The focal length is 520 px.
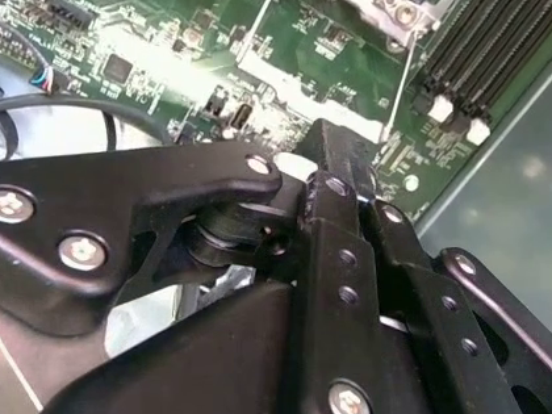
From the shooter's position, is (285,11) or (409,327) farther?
(285,11)

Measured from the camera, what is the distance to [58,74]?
23.9 cm

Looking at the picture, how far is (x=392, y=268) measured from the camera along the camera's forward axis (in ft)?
0.347

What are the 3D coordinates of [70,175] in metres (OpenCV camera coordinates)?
(-0.032, -0.005, 0.083)

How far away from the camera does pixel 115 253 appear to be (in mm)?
73

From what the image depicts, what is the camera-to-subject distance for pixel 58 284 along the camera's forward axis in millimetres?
65

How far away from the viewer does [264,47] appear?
0.750 ft

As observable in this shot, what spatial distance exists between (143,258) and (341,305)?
39 mm

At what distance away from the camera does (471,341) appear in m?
0.087

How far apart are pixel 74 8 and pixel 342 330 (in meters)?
0.202

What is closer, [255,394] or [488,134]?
[255,394]

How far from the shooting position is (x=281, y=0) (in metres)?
0.219

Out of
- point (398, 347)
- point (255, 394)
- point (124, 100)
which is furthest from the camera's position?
point (124, 100)

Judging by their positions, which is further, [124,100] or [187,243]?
[124,100]

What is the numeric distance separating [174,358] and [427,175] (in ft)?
0.695

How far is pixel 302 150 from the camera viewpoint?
0.158 metres

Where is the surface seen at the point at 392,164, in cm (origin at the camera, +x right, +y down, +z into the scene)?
(5.7, -2.1, 25.4)

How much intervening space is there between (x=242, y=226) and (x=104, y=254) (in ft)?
0.136

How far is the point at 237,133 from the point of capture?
0.249m

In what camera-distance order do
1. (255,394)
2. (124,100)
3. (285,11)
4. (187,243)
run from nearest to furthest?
(255,394)
(187,243)
(285,11)
(124,100)

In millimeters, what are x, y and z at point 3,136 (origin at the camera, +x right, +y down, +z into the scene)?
(-127, -33, 244)

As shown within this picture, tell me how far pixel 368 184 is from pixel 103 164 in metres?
0.075
